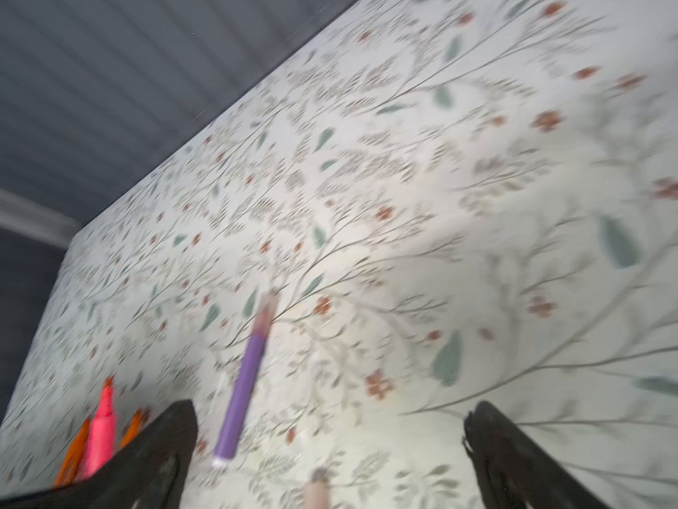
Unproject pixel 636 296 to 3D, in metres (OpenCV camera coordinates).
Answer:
(0.149, 0.020, 0.154)

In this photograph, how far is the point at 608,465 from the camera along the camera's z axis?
14.0 cm

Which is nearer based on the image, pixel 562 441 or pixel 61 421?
pixel 562 441

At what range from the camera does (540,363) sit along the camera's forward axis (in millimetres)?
165

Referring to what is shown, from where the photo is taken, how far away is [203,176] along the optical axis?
46.0cm

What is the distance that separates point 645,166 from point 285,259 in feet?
0.867

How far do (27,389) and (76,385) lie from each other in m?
0.199

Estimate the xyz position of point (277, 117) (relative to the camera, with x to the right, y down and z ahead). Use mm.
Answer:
(-85, -176, 406)

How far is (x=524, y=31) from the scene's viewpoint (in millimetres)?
246

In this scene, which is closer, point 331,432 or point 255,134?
point 331,432

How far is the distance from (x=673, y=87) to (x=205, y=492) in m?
0.417

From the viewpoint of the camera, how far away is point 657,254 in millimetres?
156

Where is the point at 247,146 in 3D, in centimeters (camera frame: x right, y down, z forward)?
(-13.2, -14.4, 42.1)

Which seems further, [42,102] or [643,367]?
[42,102]

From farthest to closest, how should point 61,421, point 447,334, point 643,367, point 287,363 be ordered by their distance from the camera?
point 61,421 → point 287,363 → point 447,334 → point 643,367

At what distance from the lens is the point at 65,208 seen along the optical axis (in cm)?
70.8

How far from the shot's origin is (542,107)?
0.215 m

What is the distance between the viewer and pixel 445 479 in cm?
16.9

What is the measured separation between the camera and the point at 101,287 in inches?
20.28

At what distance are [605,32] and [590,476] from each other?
0.260 meters

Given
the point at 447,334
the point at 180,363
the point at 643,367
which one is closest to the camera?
the point at 643,367

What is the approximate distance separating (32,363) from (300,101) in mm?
672

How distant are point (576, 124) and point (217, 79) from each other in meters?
0.527
